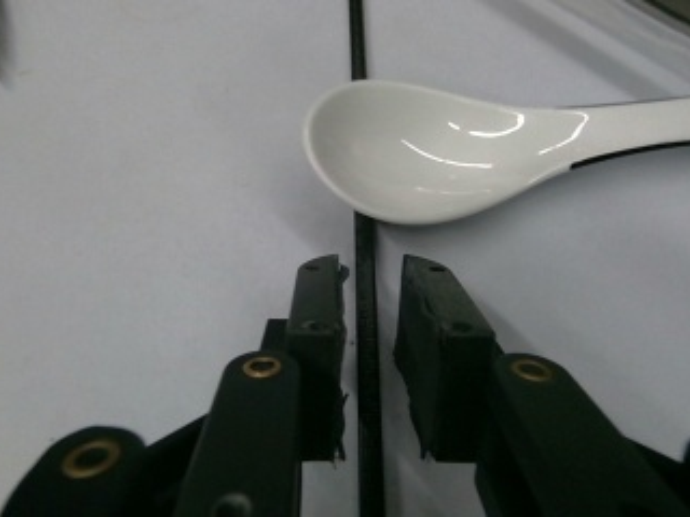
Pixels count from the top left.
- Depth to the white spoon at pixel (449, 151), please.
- 13 cm
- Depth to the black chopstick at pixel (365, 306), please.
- 11 cm
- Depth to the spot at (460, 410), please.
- 7 cm
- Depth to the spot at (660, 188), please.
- 13 cm
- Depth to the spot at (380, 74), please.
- 15 cm
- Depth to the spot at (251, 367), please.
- 7 cm
